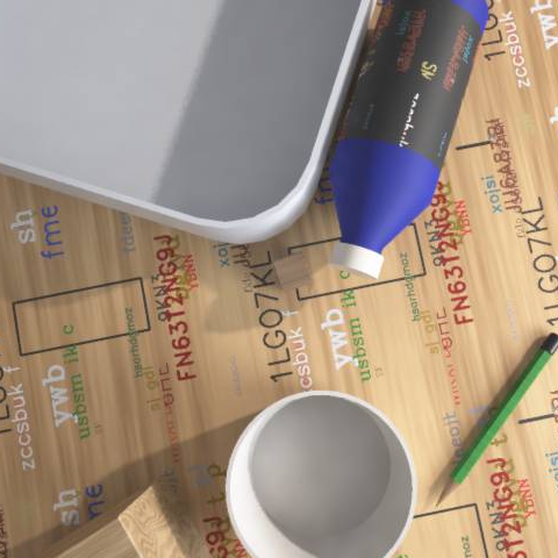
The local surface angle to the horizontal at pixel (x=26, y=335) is 0°.
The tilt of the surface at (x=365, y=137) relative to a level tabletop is 31°.
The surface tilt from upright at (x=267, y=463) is 90°.
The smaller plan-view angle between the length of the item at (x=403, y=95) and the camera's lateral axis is 72°.
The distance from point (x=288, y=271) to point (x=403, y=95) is 5 inches.
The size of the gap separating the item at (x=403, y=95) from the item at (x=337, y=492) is 3 inches.
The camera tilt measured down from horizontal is 83°.
